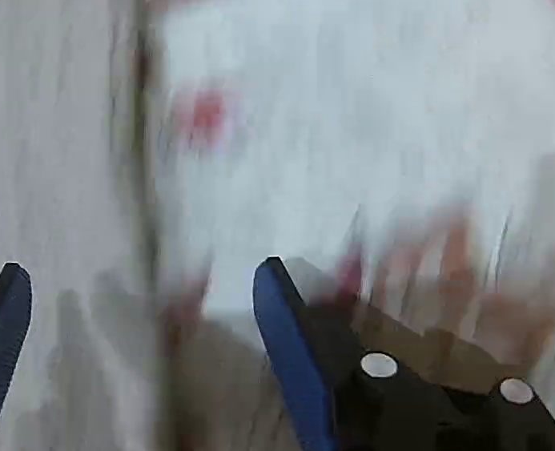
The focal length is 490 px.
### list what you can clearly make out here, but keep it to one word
gripper

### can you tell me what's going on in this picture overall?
it's a very blurry close-up of a pale surface with a reddish spot on it and some reddish-brown patches lower down. dark blue finger tips and a black part stick in from the bottom, and shadows fall across the surface. it's too smeared to say what the pale surface actually is.

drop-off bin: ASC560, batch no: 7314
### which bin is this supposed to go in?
bin ASC560

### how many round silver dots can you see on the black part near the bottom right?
there are two round silver dots.

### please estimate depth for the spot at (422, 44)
131mm

